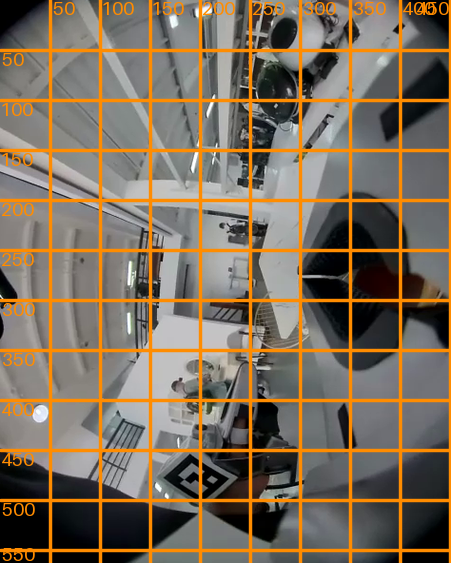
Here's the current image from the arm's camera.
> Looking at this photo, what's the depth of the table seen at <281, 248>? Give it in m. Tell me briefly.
Around 0.69 meters.
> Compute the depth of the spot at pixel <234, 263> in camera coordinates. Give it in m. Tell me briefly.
Approximately 4.63 meters.
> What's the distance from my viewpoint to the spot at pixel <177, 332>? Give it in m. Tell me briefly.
About 2.52 meters from the camera.
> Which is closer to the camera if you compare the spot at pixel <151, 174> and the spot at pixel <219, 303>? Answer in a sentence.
The spot at pixel <151, 174> is in front.
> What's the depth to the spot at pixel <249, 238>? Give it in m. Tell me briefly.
About 4.62 meters from the camera.
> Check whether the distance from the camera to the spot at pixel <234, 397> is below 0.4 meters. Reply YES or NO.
YES
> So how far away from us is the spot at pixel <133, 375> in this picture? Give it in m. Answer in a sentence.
The spot at pixel <133, 375> sits about 2.47 meters away.
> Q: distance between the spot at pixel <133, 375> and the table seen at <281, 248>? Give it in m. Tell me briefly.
Roughly 3.61 meters.
